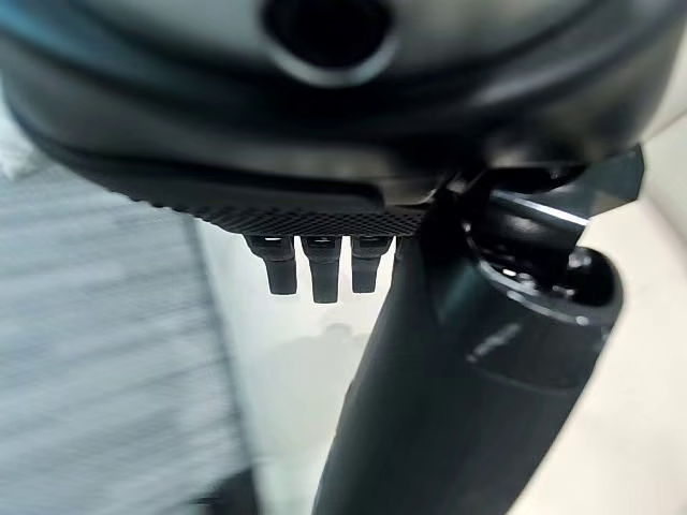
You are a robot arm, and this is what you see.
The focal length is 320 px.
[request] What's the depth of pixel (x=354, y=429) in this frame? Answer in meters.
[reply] The depth is 0.094 m.
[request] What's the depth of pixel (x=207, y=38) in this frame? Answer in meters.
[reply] The depth is 0.047 m.
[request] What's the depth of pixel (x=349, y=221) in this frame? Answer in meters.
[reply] The depth is 0.083 m.
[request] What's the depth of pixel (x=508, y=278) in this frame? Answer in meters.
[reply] The depth is 0.061 m.
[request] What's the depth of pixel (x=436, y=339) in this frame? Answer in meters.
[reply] The depth is 0.067 m.
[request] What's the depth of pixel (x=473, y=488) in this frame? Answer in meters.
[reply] The depth is 0.081 m.
